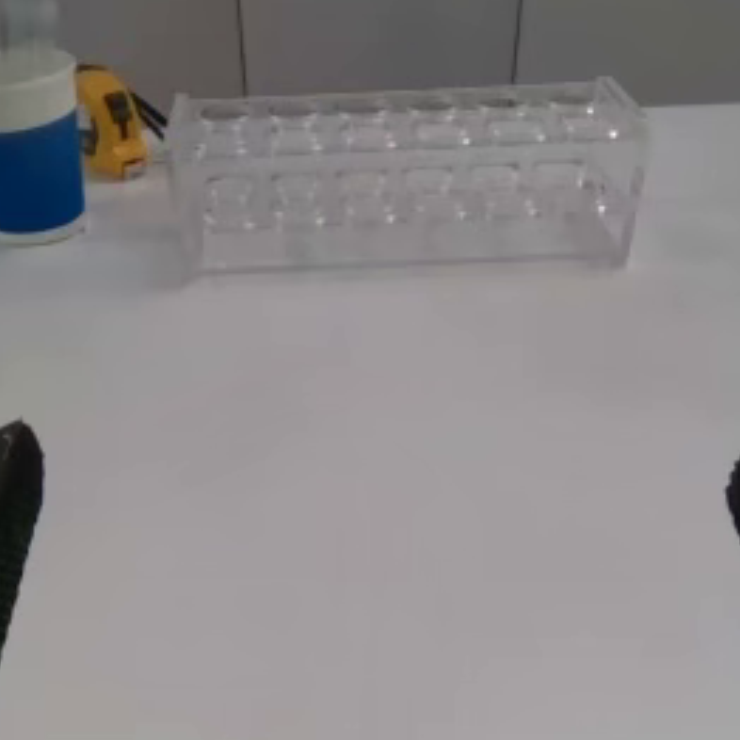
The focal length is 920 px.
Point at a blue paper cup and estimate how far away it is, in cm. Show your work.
Location: (12, 122)
Edge pixels: (1, 54), (14, 240)
Size in the image = sqrt((14 - 1)**2 + (240 - 54)**2) = 186 px
True size ~ 9.7 cm
Distance = focal length * true size / size in the image = 920 * 9.7 / 186 = 48.0 cm
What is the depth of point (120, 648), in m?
0.294
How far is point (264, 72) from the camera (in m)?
1.343
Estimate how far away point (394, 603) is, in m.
0.304
